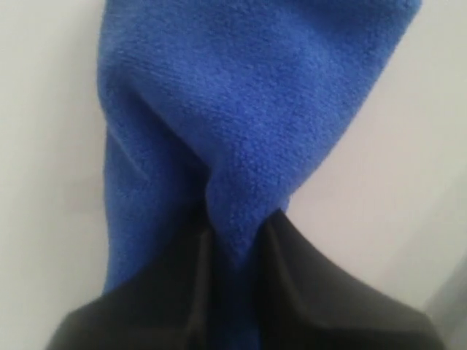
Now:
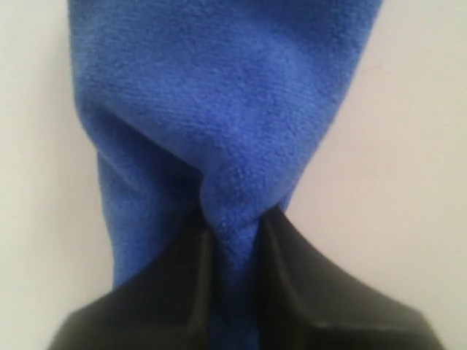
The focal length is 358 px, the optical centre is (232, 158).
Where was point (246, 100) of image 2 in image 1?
moved
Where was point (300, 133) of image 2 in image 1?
moved
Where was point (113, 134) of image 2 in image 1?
moved
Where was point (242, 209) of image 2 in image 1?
moved
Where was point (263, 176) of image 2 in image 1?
moved
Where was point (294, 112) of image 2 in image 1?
moved
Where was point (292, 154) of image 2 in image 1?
moved
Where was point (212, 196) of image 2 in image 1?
moved
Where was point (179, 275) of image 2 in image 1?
on the gripper
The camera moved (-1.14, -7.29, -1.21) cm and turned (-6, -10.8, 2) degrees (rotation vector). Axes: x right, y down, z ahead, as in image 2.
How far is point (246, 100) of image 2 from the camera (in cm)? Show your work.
In image 1: it moved, so can't triangulate
Depth by eye ≈ 9.8 cm
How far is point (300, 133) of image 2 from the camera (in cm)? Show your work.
In image 1: it moved, so can't triangulate
Depth by eye ≈ 10.1 cm
